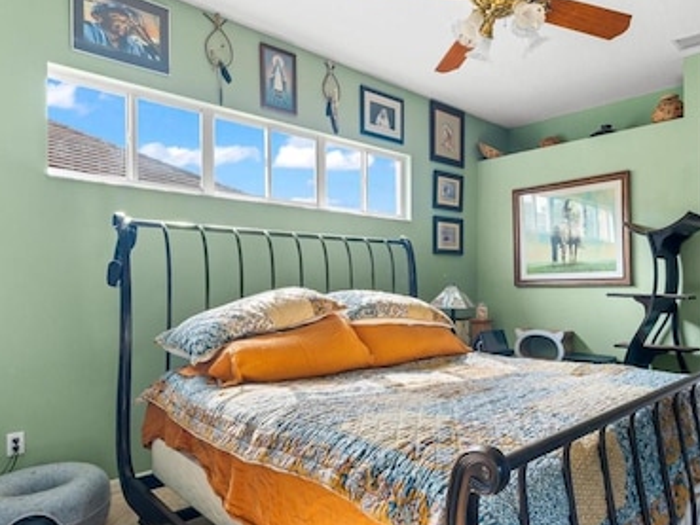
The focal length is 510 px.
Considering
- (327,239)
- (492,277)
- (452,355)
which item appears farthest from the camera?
(492,277)

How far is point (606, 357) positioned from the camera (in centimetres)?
384

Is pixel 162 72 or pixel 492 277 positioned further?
pixel 492 277

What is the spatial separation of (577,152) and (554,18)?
2.43 meters

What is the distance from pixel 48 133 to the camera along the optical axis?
2.77m

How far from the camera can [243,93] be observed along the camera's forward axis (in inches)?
133

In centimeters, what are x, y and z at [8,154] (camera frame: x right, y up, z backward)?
(-159, 51, -262)

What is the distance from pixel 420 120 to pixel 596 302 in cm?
219

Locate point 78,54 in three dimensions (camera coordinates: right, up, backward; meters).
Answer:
(-1.38, 1.08, -2.84)

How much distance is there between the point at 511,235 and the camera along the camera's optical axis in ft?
15.3

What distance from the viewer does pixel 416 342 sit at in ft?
8.59

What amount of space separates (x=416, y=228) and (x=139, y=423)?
2549 mm

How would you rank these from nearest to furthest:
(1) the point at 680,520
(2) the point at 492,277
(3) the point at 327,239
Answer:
(1) the point at 680,520
(3) the point at 327,239
(2) the point at 492,277

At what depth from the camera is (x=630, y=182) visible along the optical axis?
385 cm

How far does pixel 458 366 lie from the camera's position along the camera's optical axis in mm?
2463

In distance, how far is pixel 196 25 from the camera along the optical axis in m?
3.22

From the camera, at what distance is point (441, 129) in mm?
4600

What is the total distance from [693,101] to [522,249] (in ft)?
5.86

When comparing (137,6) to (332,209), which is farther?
(332,209)

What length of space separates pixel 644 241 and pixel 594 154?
33.7 inches

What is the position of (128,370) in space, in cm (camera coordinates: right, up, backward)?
(-101, -51, -250)

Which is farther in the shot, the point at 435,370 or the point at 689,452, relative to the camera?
the point at 435,370

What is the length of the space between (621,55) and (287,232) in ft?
8.94
